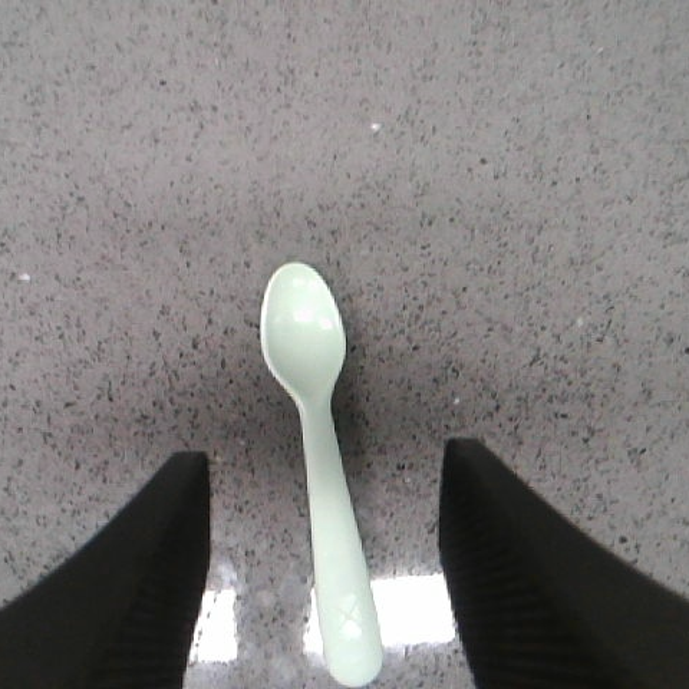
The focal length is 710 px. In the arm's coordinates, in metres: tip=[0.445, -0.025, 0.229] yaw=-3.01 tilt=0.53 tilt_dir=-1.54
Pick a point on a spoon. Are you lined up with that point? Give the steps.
Spoon: pixel (302, 330)
Where the gripper would land: (288, 455)
Error right in the image ≈ 0.004 m
Error up in the image ≈ 0.048 m
Image right, in the arm's axes = (cos(yaw), sin(yaw)) = (cos(-3.01), sin(-3.01)) = (-0.991, -0.131)
Image up, in the arm's axes = (-sin(yaw), cos(yaw)) = (0.131, -0.991)
Move = error right × image right + error up × image up = 0.004 × (-0.991, -0.131) + 0.048 × (0.131, -0.991) = (0.002, -0.048) m
Goal = tip + move = (0.445, -0.025) + (0.002, -0.048) = (0.447, -0.073) m
Length of the move = √(0.002² + (-0.048)²) = 0.048 m
Lined up (within 0.02 m)? 0.048 ≥ 0.02, so no
